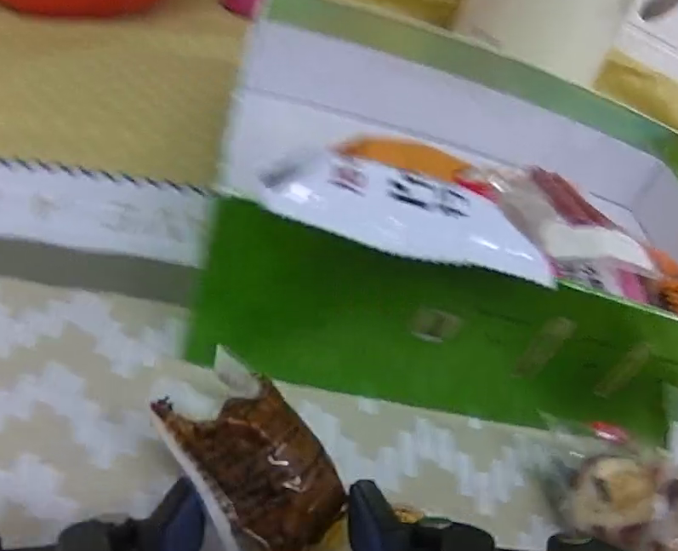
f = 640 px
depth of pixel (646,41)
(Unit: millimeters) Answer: 588
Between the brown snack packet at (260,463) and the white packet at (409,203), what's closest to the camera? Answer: brown snack packet
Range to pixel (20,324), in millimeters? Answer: 193
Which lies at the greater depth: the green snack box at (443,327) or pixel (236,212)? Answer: green snack box at (443,327)
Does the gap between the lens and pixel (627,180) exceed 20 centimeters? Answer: yes
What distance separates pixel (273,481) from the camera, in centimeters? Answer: 14
